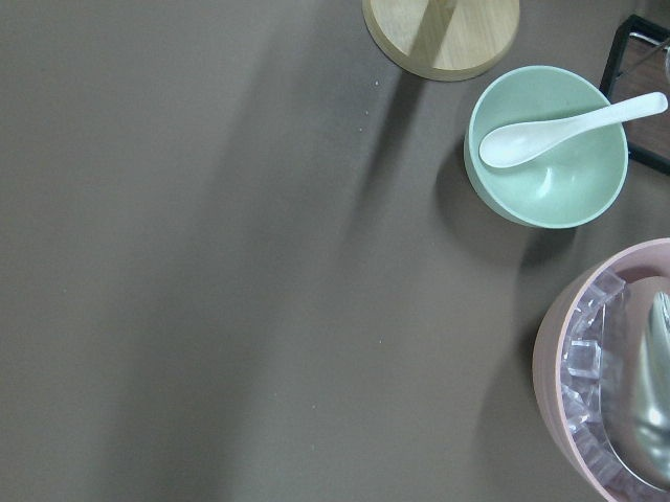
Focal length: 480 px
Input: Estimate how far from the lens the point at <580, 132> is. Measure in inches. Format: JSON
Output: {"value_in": 15.4}
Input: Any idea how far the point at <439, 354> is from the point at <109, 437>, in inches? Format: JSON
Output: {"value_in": 10.5}
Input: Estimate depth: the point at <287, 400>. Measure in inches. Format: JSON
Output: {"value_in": 15.2}
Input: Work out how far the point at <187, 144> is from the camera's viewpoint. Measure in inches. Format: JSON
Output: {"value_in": 16.1}
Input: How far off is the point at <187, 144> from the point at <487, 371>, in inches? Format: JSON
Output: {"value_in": 12.5}
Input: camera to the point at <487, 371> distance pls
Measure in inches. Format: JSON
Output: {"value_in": 16.1}
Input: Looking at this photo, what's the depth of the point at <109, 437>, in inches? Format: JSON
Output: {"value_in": 14.4}
